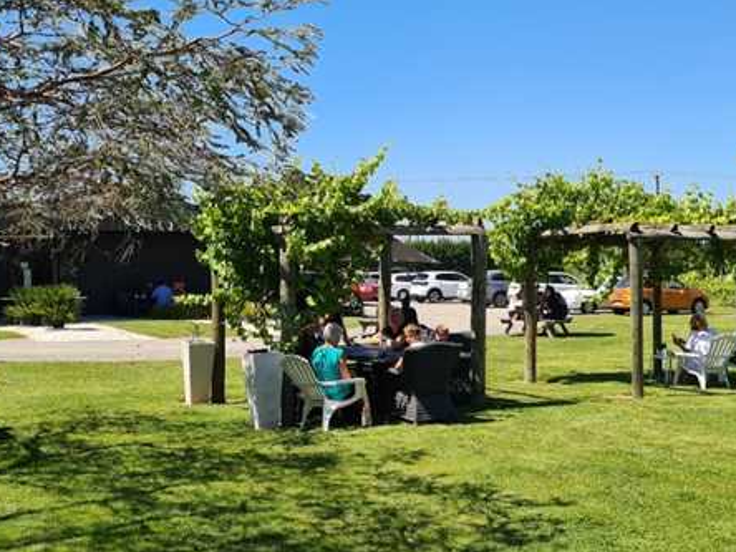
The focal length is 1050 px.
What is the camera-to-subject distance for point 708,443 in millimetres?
10326

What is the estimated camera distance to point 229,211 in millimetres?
11898

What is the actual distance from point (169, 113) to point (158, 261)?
3259 centimetres

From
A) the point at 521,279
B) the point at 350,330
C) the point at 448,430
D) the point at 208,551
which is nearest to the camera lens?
the point at 208,551

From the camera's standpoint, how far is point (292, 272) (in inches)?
468

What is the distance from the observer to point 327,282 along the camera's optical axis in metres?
11.9

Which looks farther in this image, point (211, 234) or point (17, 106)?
point (211, 234)

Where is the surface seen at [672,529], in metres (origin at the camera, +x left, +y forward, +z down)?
(-2.00, 6.77, 1.66)

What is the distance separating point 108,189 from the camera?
7.87 meters

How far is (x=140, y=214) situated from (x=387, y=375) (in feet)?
15.7

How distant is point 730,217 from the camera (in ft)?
55.6

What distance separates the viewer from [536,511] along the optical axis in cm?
737

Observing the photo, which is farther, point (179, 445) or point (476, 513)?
point (179, 445)

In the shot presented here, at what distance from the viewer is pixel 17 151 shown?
7.69 m

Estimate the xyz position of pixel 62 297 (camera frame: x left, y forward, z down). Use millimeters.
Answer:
(8505, 29483, 608)

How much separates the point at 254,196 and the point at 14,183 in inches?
159

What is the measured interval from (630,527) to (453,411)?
5.16m

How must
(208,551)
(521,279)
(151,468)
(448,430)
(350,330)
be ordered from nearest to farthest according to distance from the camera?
(208,551) → (151,468) → (448,430) → (521,279) → (350,330)

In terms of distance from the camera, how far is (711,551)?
6.23 meters

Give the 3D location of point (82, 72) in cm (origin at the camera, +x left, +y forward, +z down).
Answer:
(182, 676, -130)

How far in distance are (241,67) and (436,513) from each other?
3339 millimetres

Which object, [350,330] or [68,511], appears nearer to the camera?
[68,511]

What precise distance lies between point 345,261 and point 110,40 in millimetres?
6029
